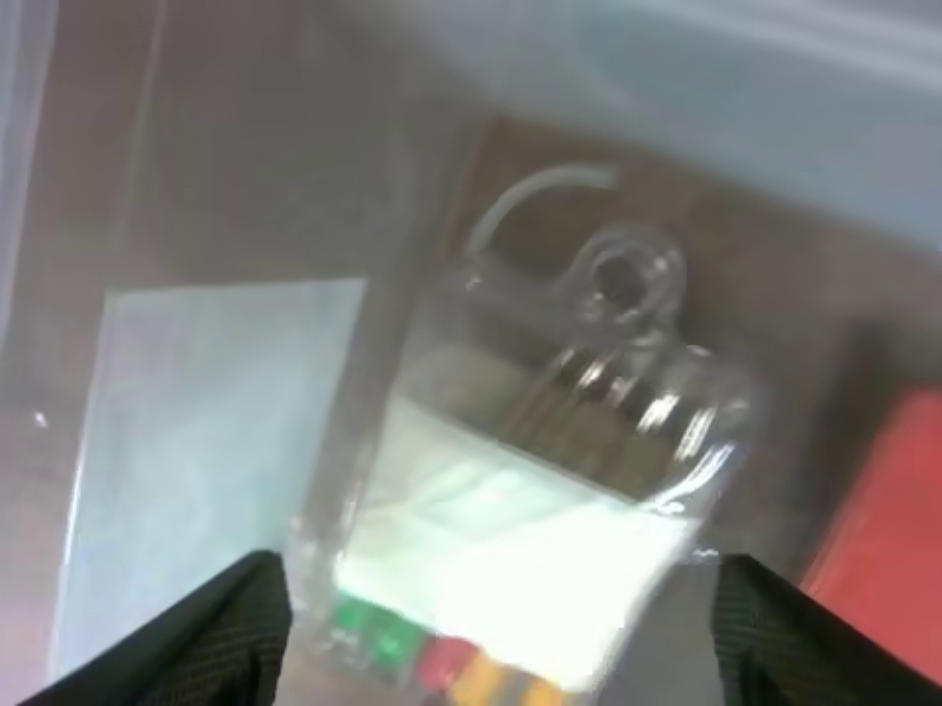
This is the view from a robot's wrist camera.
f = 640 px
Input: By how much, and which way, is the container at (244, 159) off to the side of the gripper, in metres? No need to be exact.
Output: Should be 0.07 metres left.
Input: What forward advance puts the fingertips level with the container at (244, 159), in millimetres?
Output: 113 millimetres.
